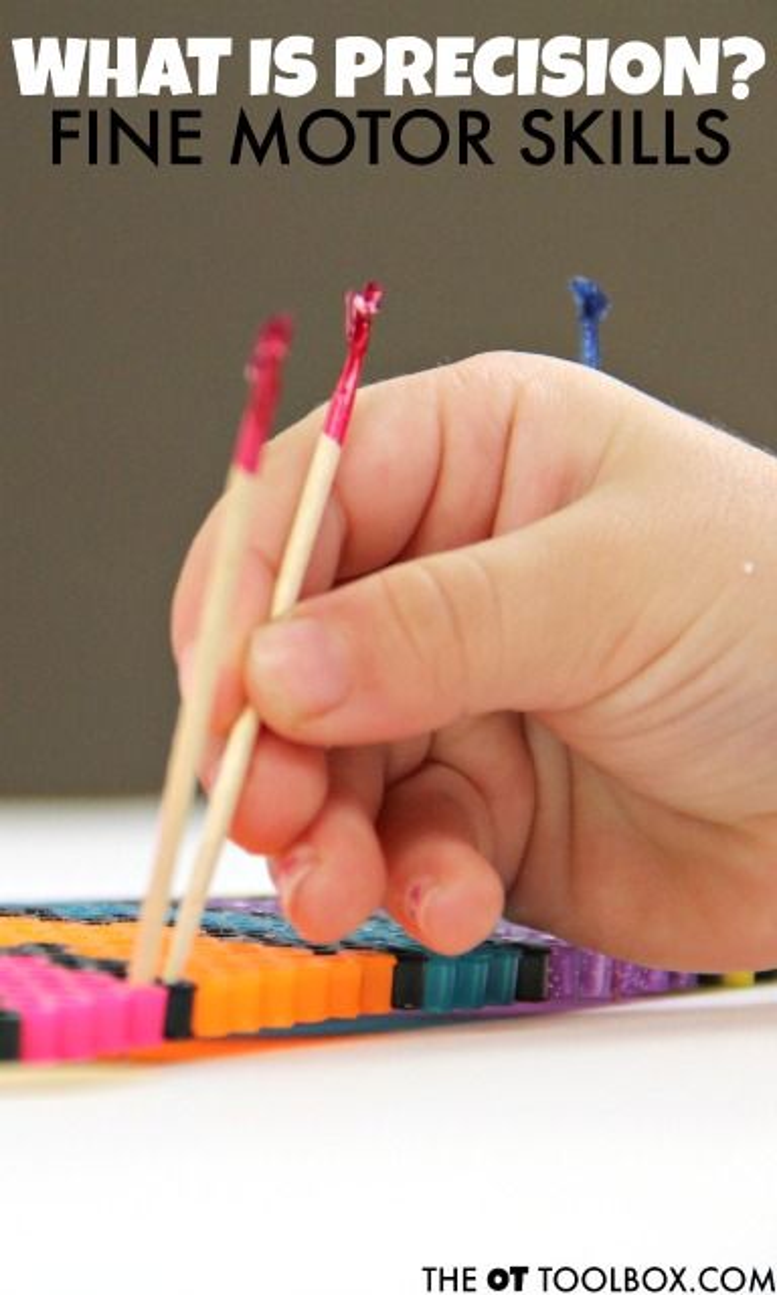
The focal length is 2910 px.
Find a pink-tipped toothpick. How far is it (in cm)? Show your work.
Pixel: (280, 606)
Edges: (170, 976), (371, 284)
Size in the image = sqrt((371 - 170)^2 + (976 - 284)^2) = 721 px
Real size ≈ 6.3 cm
Depth = focal length * real size / size in the image = 2910 * 6.3 / 721 = 25.4 cm
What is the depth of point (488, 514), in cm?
29.0
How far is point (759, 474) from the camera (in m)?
0.274
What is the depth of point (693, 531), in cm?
26.6
